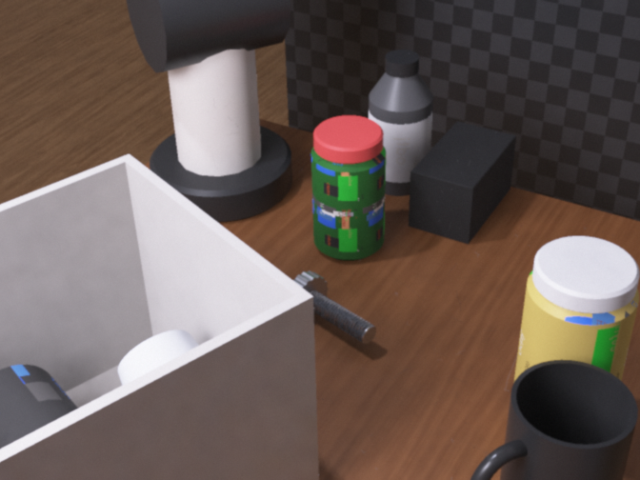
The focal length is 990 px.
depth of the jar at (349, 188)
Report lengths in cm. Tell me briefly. From where the picture was taken, the jar at (349, 188) is about 79.4 cm away.
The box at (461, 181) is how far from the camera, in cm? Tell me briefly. The box at (461, 181) is at a depth of 83.4 cm.
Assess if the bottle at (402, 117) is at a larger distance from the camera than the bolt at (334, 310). yes
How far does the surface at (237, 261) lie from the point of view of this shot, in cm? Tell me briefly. Relative to the camera, the surface at (237, 261) sits at a depth of 58.1 cm.
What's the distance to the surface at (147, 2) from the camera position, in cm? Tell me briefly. The surface at (147, 2) appears at a camera distance of 79.8 cm.
